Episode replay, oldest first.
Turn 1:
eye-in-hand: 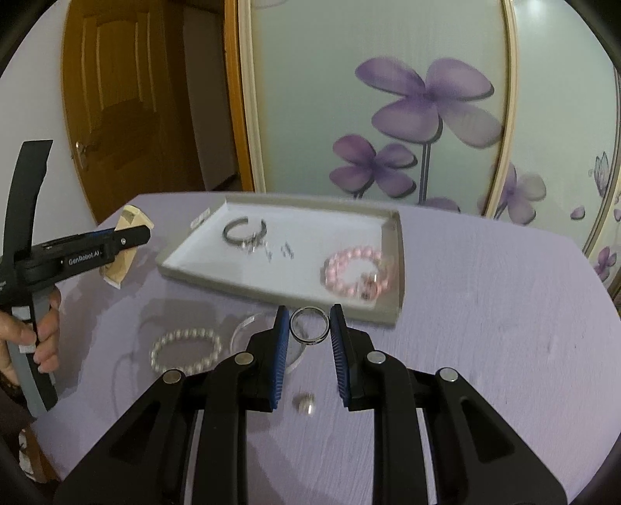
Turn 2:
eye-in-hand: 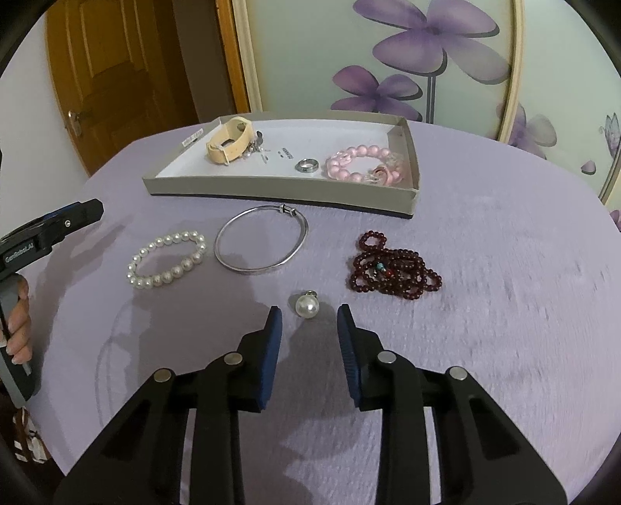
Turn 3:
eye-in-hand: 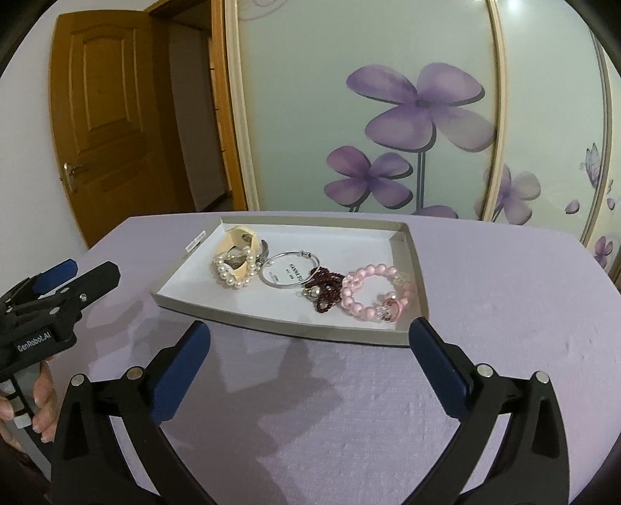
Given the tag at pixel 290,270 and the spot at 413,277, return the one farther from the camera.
the tag at pixel 290,270
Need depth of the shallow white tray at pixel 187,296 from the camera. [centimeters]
around 26.2 cm
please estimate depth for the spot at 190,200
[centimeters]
around 182.1 cm
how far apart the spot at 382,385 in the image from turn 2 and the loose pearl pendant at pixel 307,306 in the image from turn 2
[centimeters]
around 7.2 cm
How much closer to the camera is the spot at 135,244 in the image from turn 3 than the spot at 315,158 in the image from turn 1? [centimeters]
33.6 cm
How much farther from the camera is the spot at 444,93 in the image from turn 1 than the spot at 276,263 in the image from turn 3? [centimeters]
18.5 cm
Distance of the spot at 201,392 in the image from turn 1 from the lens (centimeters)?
around 6.4 cm
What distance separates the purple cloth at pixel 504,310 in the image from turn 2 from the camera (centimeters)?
around 11.8 cm
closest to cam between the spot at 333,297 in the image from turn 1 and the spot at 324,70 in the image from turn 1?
the spot at 333,297 in the image from turn 1
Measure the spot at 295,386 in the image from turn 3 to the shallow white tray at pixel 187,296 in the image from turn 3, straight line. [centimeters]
around 17.6 cm
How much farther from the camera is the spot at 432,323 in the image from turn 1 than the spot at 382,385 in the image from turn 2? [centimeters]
14.5 cm
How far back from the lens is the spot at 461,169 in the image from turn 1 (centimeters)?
around 61.4 cm
